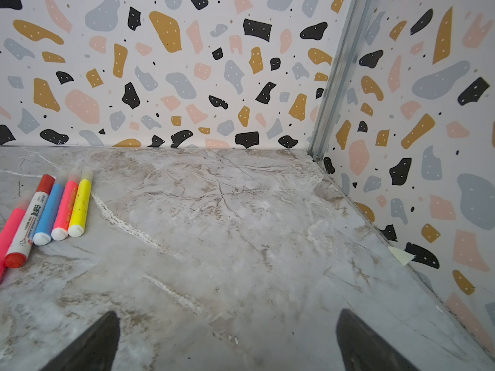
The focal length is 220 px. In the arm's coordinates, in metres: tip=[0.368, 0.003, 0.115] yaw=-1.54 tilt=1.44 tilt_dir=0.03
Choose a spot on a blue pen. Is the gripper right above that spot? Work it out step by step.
Blue pen: pixel (41, 237)
Where the gripper would land: below the image
Offset right in the image ≈ -0.193 m
Offset up in the image ≈ 0.125 m
Image right, in the arm's axes = (cos(yaw), sin(yaw)) = (cos(-1.54), sin(-1.54)) = (0.031, -1.000)
Image up, in the arm's axes = (-sin(yaw), cos(yaw)) = (1.000, 0.031)
Move = offset right * image right + offset up * image up = -0.193 * (0.031, -1.000) + 0.125 * (1.000, 0.031) = (0.119, 0.197) m
Target = tip + move = (0.368, 0.003) + (0.119, 0.197) = (0.487, 0.200) m
Distance to move = sqrt(0.119^2 + 0.197^2) = 0.230 m
Lined up (within 0.02 m)? 0.230 >= 0.02, so no
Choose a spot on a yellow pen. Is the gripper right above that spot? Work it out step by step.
Yellow pen: pixel (81, 204)
Where the gripper would land: below the image
Offset right in the image ≈ -0.179 m
Offset up in the image ≈ 0.178 m
Image right, in the arm's axes = (cos(yaw), sin(yaw)) = (cos(-1.54), sin(-1.54)) = (0.031, -1.000)
Image up, in the arm's axes = (-sin(yaw), cos(yaw)) = (1.000, 0.031)
Move = offset right * image right + offset up * image up = -0.179 * (0.031, -1.000) + 0.178 * (1.000, 0.031) = (0.172, 0.185) m
Target = tip + move = (0.368, 0.003) + (0.172, 0.185) = (0.540, 0.188) m
Distance to move = sqrt(0.172^2 + 0.185^2) = 0.253 m
Lined up (within 0.02 m)? 0.253 >= 0.02, so no
